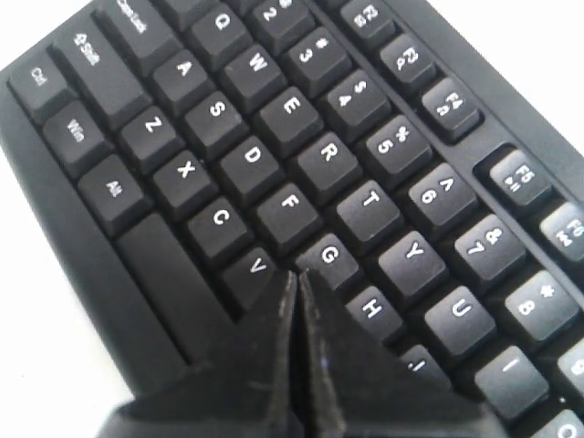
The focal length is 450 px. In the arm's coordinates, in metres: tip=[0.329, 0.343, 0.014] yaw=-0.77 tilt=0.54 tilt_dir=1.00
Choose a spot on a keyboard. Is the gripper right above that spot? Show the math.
Keyboard: pixel (275, 137)
Spot straight below the gripper: (299, 323)
Offset right in the picture ≈ -0.008 m
Offset up in the picture ≈ 0.055 m
Picture right, in the arm's axes = (cos(yaw), sin(yaw)) = (cos(-0.77), sin(-0.77)) = (0.718, -0.696)
Picture up, in the arm's axes = (-sin(yaw), cos(yaw)) = (0.696, 0.718)
Move = offset right · picture right + offset up · picture up = -0.008 · (0.718, -0.696) + 0.055 · (0.696, 0.718) = (0.033, 0.045) m
Goal = tip + move = (0.329, 0.343) + (0.033, 0.045) = (0.362, 0.388) m
Length of the move = √(0.033² + 0.045²) = 0.056 m
Lined up (within 0.02 m)? 0.056 ≥ 0.02, so no
